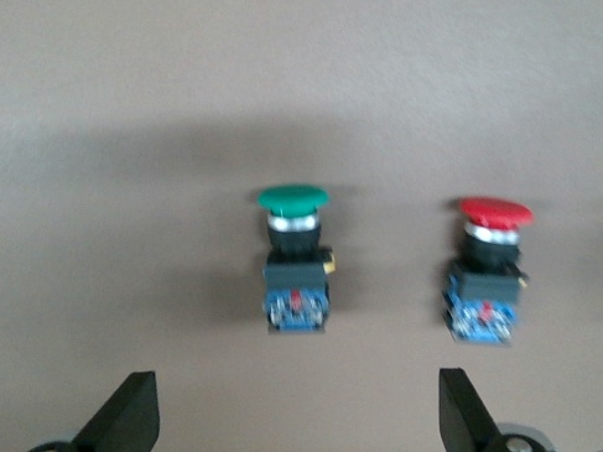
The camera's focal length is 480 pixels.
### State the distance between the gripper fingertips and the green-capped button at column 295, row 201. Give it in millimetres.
The fingertips are 103 millimetres from the green-capped button at column 295, row 201.

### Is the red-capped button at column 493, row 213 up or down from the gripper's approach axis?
In the end effector's frame, the vertical direction toward the red-capped button at column 493, row 213 is up.

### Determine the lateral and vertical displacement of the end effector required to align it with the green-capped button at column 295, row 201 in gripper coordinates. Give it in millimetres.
In gripper coordinates, pointing the fingers straight at the green-capped button at column 295, row 201 calls for a shift of 6 millimetres to the left and 51 millimetres up.

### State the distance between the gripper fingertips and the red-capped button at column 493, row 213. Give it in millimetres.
The fingertips are 140 millimetres from the red-capped button at column 493, row 213.

